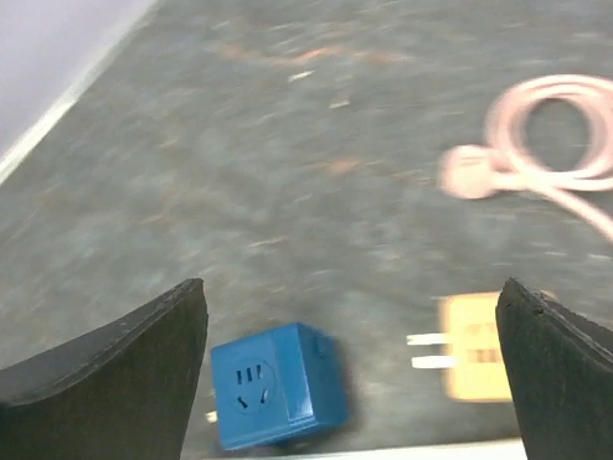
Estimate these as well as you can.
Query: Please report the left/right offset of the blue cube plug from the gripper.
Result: Left 1.8 in.
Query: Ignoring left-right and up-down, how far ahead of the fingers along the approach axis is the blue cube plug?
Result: 1.9 in.
